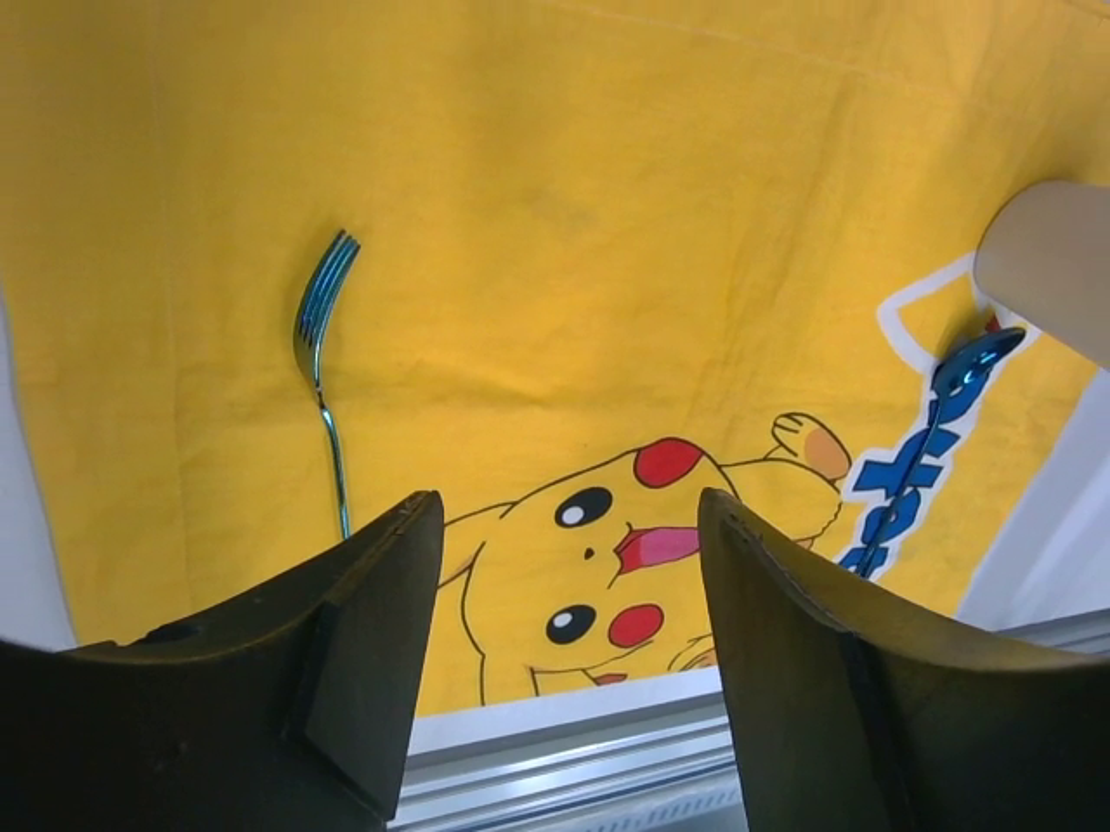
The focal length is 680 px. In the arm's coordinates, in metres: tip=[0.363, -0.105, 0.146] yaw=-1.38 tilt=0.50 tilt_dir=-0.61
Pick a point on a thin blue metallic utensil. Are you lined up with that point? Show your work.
Thin blue metallic utensil: pixel (321, 293)
Going straight down, the gripper lands at: (447, 309)
Gap right in the image ≈ -0.043 m
Gap up in the image ≈ 0.014 m
Image right, in the arm's axes = (cos(yaw), sin(yaw)) = (cos(-1.38), sin(-1.38)) = (0.190, -0.982)
Image up, in the arm's axes = (-sin(yaw), cos(yaw)) = (0.982, 0.190)
Move = gap right · image right + gap up · image up = -0.043 · (0.190, -0.982) + 0.014 · (0.982, 0.190) = (0.006, 0.045) m
Goal = tip + move = (0.363, -0.105) + (0.006, 0.045) = (0.369, -0.060) m
Length of the move = √(0.006² + 0.045²) = 0.045 m
Lined up (within 0.02 m)? 0.045 ≥ 0.02, so no
